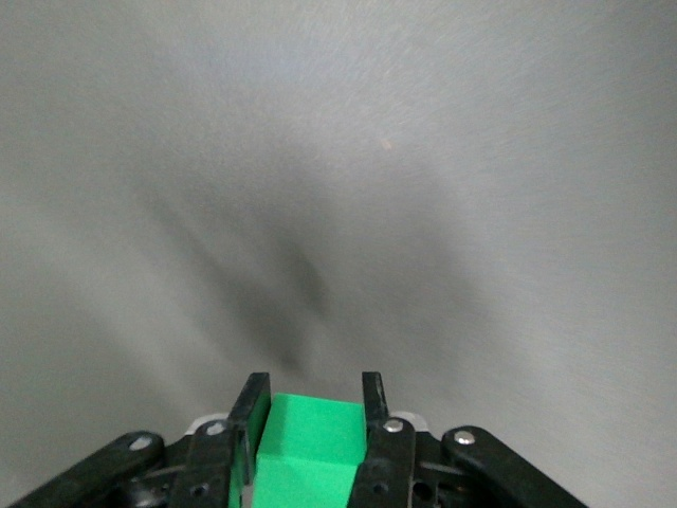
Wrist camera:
Relative to the camera, the green block near (308, 450) sits at a depth of 121mm.
The distance from the camera to the surface at (635, 345) is 183mm.
The range from the camera to the surface at (158, 399) is 208mm.
